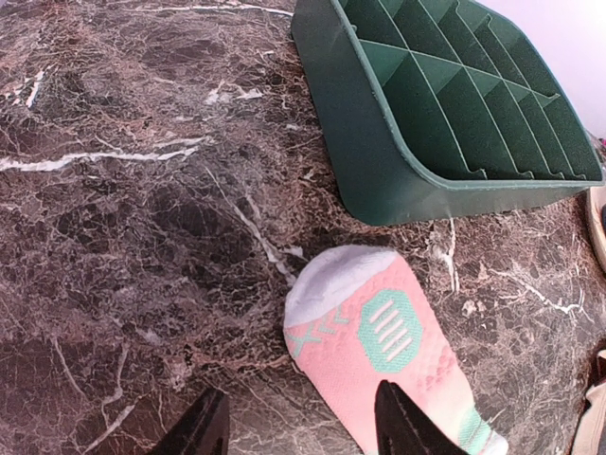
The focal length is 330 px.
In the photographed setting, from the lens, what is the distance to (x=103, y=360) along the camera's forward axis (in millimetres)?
145

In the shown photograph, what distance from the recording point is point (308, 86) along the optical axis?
0.250m

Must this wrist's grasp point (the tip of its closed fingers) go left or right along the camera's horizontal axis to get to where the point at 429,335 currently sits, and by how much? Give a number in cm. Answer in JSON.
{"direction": "right", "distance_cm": 8.0}

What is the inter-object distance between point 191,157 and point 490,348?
0.266m

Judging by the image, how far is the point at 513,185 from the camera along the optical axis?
0.159m

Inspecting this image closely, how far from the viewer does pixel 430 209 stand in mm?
190

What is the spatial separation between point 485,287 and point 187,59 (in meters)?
0.305

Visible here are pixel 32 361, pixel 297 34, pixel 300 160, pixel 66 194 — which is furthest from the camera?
pixel 297 34

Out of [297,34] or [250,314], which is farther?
[297,34]

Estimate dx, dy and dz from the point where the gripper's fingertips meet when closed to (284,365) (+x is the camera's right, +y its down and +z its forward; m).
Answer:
(-0.008, 0.025, 0.083)

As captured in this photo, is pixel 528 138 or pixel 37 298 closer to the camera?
pixel 37 298

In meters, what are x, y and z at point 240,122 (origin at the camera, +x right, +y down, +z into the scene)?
(-0.039, -0.075, 0.220)

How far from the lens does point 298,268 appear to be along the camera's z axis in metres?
0.196

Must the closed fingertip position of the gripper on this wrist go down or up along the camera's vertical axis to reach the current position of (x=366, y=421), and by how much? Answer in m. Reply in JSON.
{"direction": "down", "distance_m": 0.061}

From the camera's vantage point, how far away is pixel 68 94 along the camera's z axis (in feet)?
0.618

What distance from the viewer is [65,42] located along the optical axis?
202mm

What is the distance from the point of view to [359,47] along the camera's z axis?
156 mm

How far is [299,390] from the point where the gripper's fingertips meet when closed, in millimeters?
90

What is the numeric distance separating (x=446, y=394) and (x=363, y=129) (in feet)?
0.565

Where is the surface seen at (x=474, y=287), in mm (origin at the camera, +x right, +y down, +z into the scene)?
(144, 47, 232)

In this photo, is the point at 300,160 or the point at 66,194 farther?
the point at 300,160

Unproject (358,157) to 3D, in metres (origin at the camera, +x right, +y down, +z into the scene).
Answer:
(0.037, -0.041, 0.183)

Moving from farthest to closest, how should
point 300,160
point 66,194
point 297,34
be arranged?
point 297,34
point 300,160
point 66,194

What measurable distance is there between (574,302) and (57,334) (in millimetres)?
475

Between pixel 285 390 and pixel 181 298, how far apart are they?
78 millimetres

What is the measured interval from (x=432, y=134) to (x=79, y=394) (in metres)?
0.265

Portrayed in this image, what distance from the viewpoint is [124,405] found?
0.141 meters
